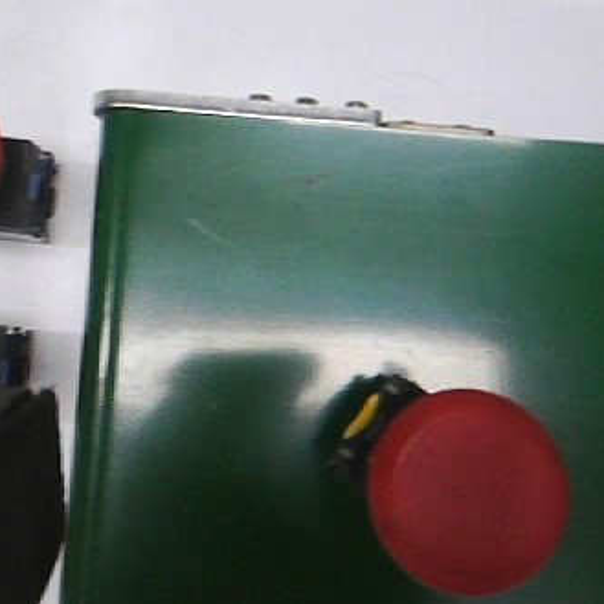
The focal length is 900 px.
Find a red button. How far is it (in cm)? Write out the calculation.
Location: (469, 483)
Endpoints: (468, 390), (468, 593)
Apparent size = 593 - 390 = 203 px
True size: about 3.8 cm
Depth = focal length * true size / apparent size = 900 * 3.8 / 203 = 16.8 cm
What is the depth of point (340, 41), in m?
0.329
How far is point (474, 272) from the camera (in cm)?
25.0
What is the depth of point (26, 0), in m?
0.320
